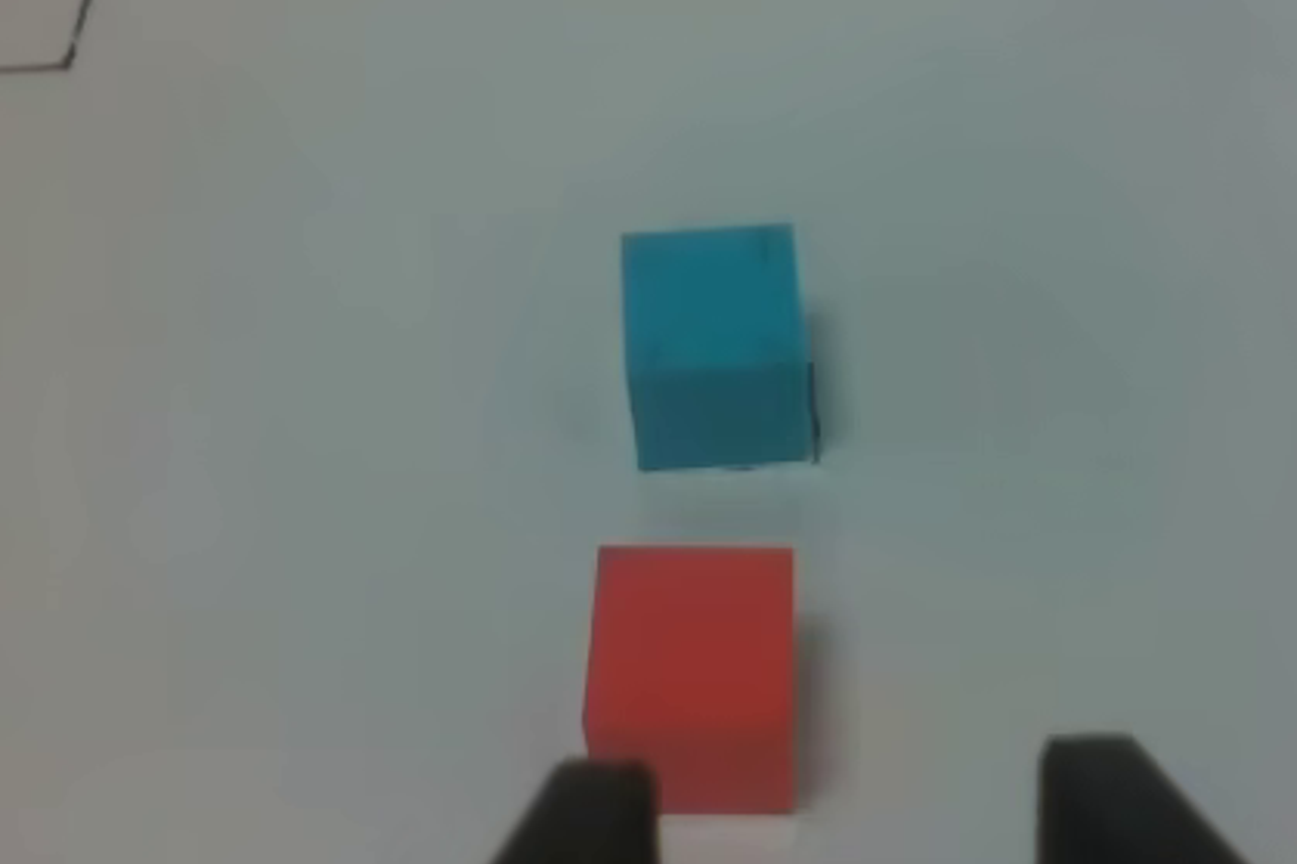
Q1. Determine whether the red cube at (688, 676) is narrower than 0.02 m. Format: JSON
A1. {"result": false}

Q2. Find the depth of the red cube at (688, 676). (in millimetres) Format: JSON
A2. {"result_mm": 366}

